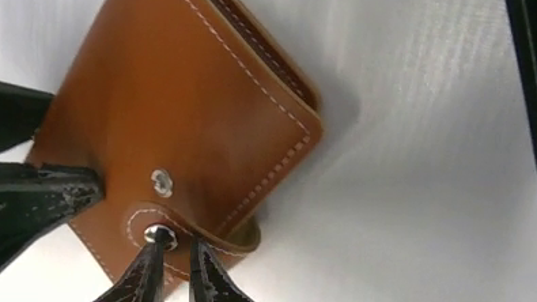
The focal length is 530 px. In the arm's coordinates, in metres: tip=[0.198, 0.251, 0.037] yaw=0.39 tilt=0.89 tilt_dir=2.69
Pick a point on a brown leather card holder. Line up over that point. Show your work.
Brown leather card holder: at (180, 90)
Going straight down, the gripper lands at: (209, 237)
Error right in the picture ≈ -0.011 m
Error up in the picture ≈ 0.042 m
Picture right, in the arm's axes = (cos(yaw), sin(yaw)) = (cos(0.39), sin(0.39)) = (0.925, 0.380)
Picture up, in the arm's axes = (-sin(yaw), cos(yaw)) = (-0.380, 0.925)
Move = error right × picture right + error up × picture up = -0.011 × (0.925, 0.380) + 0.042 × (-0.380, 0.925) = (-0.026, 0.035) m
Target = tip + move = (0.198, 0.251) + (-0.026, 0.035) = (0.172, 0.286) m
Length of the move = √((-0.026)² + 0.035²) = 0.044 m
Lined up before the move (within 0.02 m)? 0.044 ≥ 0.02, so no
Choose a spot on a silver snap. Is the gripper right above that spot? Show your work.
Silver snap: at (161, 178)
Going straight down, the gripper lands at: (209, 237)
Error right in the picture ≈ -0.019 m
Error up in the picture ≈ 0.015 m
Picture right, in the arm's axes = (cos(yaw), sin(yaw)) = (cos(0.39), sin(0.39)) = (0.925, 0.380)
Picture up, in the arm's axes = (-sin(yaw), cos(yaw)) = (-0.380, 0.925)
Move = error right × picture right + error up × picture up = -0.019 × (0.925, 0.380) + 0.015 × (-0.380, 0.925) = (-0.023, 0.007) m
Target = tip + move = (0.198, 0.251) + (-0.023, 0.007) = (0.175, 0.258) m
Length of the move = √((-0.023)² + 0.007²) = 0.024 m
Lined up (within 0.02 m)? 0.024 ≥ 0.02, so no
